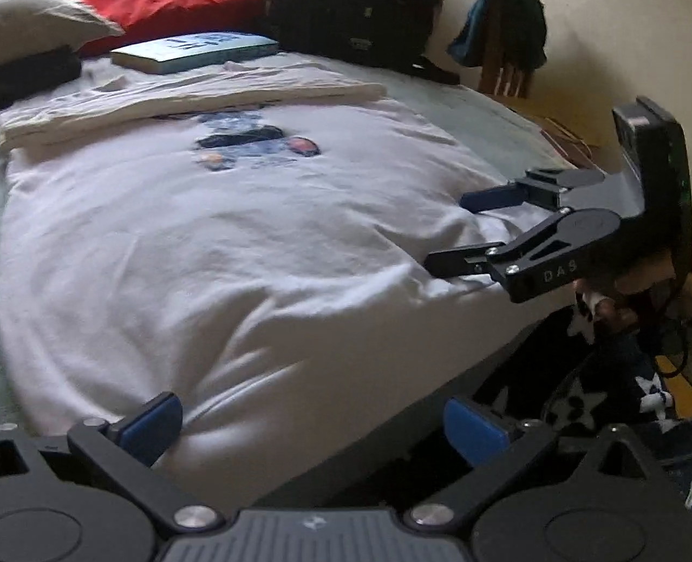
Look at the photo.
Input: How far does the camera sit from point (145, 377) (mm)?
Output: 143 mm.
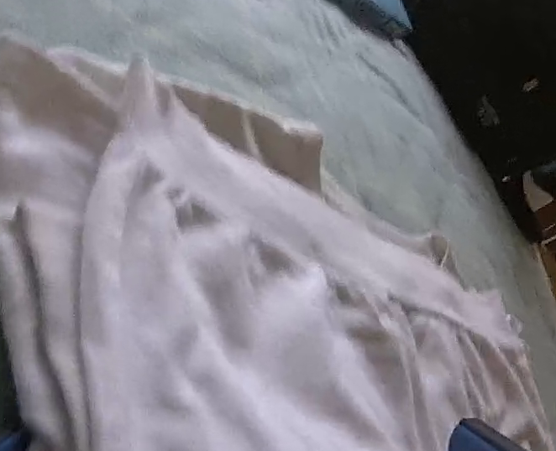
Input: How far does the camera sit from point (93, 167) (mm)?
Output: 189 mm.
